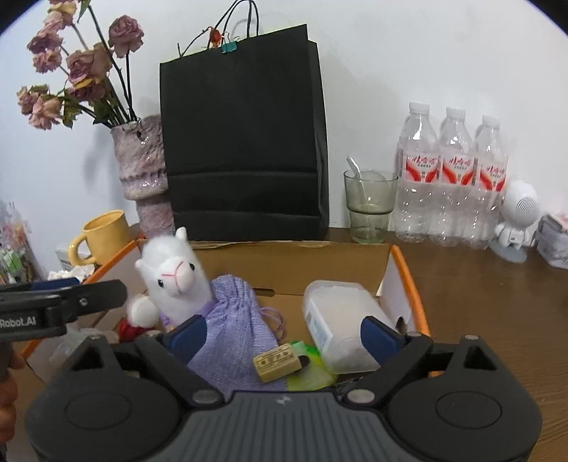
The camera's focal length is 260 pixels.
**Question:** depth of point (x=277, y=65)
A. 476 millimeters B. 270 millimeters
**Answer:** B

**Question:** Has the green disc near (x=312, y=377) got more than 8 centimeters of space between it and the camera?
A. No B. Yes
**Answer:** B

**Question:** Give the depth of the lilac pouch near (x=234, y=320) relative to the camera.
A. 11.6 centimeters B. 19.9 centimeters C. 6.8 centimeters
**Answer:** B

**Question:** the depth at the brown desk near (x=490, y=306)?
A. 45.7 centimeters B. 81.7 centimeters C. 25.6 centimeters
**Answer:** C

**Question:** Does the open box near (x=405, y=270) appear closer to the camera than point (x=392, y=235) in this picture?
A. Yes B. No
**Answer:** A

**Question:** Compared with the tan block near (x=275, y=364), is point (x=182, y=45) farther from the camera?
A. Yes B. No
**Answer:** A

